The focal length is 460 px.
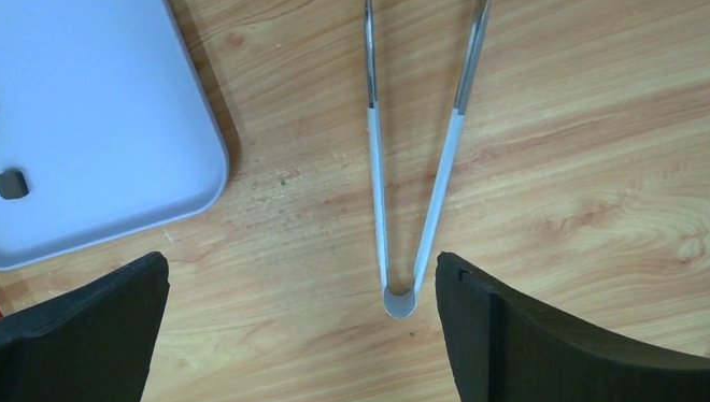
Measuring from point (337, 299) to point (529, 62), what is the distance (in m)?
0.186

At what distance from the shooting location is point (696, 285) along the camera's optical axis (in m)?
0.291

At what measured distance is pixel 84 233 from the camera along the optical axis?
308mm

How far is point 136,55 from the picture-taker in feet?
0.871

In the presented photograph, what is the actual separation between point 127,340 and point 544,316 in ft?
0.317

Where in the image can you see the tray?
[104,88]

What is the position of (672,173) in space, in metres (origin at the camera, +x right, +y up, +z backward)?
(0.176, 0.015, -0.270)

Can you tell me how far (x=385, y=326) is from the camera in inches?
12.53

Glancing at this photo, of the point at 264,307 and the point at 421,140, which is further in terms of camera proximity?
the point at 264,307

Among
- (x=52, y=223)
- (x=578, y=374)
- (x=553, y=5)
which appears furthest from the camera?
(x=52, y=223)

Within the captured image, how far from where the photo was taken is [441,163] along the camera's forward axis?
10.84 inches

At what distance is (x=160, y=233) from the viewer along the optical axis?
1.010ft

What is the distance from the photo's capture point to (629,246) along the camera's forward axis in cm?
28.6

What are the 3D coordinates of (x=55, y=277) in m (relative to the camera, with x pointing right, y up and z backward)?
(-0.223, -0.058, -0.327)

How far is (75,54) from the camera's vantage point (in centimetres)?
26.7

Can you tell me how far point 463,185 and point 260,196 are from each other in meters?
0.125

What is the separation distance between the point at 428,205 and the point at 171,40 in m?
0.181

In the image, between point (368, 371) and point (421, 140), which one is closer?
point (421, 140)
